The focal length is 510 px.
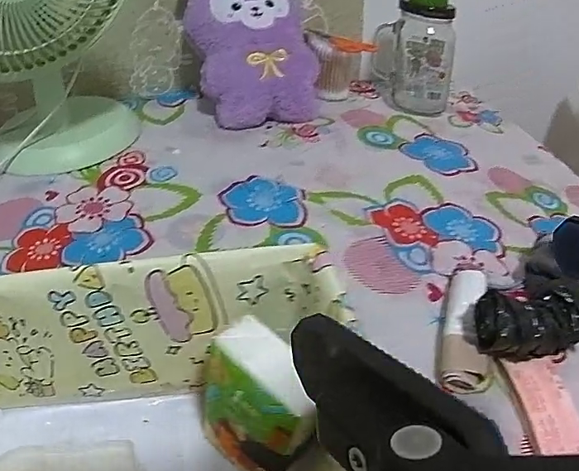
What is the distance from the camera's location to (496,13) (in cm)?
74.1

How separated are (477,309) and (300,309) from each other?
12.8 cm

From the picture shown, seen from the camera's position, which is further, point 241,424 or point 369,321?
point 369,321

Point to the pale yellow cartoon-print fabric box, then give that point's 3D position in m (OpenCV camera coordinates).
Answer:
(88,308), at (-0.090, 0.033, 0.215)

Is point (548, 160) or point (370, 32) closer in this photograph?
point (548, 160)

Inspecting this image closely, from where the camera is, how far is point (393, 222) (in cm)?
43.2

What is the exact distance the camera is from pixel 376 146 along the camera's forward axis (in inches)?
21.46

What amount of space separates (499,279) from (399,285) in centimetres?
8.5

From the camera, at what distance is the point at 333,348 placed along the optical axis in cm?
9.3

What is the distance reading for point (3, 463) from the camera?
0.188 m

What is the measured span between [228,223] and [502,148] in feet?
1.193

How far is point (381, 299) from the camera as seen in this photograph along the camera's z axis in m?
0.354

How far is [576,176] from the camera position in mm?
542

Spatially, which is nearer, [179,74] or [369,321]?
[369,321]

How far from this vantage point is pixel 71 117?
0.531m

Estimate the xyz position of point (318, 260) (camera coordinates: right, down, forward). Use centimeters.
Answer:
(1.3, 1.1, 22.9)

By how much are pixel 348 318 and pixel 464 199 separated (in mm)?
317

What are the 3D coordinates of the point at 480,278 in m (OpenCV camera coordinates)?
(0.139, 0.028, 0.347)
